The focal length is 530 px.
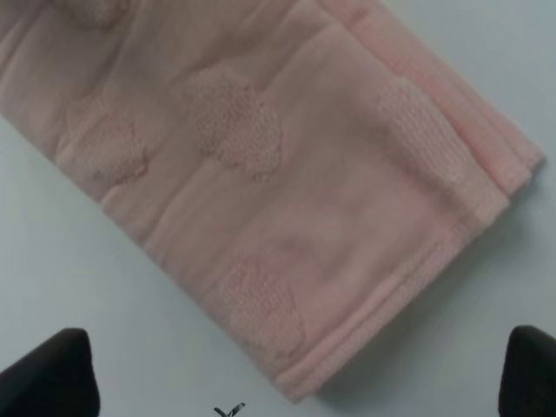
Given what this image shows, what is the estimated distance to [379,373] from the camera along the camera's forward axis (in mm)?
206

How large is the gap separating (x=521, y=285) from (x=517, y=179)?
0.125 feet

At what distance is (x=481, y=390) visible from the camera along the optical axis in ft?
0.646

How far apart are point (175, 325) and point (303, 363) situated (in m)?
0.062

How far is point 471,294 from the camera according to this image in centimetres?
19.3

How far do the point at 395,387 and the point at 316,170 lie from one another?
0.295ft

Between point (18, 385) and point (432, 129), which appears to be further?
point (432, 129)

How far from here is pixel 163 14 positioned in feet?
0.636

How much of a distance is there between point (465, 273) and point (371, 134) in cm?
6.2

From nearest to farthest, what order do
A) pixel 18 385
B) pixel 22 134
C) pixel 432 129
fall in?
pixel 18 385 < pixel 432 129 < pixel 22 134

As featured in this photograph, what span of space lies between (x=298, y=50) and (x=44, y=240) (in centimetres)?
13.6

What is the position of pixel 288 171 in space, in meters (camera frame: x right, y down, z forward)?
(0.003, -0.014, 0.190)

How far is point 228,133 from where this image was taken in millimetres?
193

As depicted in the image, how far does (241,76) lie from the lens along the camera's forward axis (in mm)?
191

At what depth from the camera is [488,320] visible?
19.3 cm

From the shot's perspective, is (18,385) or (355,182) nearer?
(18,385)

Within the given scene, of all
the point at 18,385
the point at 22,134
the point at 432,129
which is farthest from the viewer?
the point at 22,134

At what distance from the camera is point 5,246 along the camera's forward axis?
23.7 cm

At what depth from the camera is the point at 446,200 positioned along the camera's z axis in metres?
0.175

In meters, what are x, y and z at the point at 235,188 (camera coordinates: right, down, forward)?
(-0.016, -0.008, 0.194)

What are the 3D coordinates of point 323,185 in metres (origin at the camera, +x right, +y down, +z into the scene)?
(0.016, -0.009, 0.189)

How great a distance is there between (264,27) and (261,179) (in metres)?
0.053

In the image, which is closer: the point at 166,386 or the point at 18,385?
the point at 18,385
